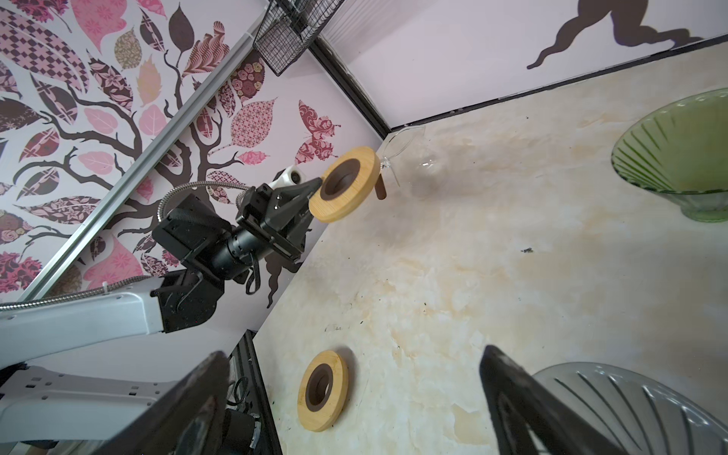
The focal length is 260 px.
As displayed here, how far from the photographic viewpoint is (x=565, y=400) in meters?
0.167

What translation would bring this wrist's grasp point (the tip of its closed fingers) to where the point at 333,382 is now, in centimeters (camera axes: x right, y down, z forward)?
(-2.7, 17.7, 27.8)

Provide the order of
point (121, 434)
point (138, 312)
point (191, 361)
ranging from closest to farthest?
point (121, 434) < point (138, 312) < point (191, 361)

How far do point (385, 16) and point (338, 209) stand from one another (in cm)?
52.5

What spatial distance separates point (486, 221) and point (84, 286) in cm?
82.6

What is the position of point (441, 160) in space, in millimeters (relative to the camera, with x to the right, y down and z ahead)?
(190, -112, 545)

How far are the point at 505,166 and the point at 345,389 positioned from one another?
0.403 m

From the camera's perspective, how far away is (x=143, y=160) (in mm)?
567

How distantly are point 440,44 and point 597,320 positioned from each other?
1.775 feet

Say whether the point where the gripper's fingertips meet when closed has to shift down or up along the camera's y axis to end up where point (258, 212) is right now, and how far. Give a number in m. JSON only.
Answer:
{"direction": "up", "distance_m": 0.055}

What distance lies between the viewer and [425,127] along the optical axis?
680mm

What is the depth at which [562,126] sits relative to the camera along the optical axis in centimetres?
37.8

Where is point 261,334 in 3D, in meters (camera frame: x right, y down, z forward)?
(-0.242, 0.293, 0.668)

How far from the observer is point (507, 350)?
0.267 metres

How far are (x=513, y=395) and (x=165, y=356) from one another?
0.838 metres

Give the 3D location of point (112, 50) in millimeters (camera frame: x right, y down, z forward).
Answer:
(-516, -332, 543)

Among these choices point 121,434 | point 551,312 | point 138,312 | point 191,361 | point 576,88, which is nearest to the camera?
point 121,434

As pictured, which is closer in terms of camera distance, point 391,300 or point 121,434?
point 121,434

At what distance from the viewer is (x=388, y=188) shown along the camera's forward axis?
0.637m

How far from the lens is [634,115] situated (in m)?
0.313

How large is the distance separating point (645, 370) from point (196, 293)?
455mm

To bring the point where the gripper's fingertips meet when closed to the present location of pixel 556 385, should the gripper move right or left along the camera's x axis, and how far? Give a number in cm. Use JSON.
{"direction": "right", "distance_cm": 13.6}

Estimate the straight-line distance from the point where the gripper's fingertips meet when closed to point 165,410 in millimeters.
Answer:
56

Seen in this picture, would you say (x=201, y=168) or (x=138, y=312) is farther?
(x=201, y=168)

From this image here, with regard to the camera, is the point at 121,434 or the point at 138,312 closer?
the point at 121,434

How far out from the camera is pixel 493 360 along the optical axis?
8.7cm

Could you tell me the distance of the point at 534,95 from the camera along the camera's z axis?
1.502 feet
